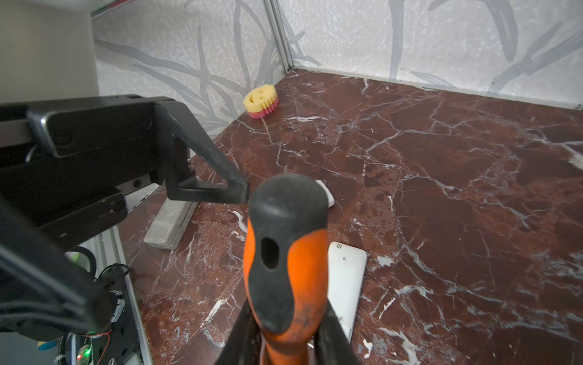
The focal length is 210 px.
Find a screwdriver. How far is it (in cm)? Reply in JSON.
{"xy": [296, 244], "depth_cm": 5.8}
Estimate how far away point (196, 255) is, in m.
0.402
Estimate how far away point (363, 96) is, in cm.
51.1
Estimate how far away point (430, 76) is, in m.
0.474
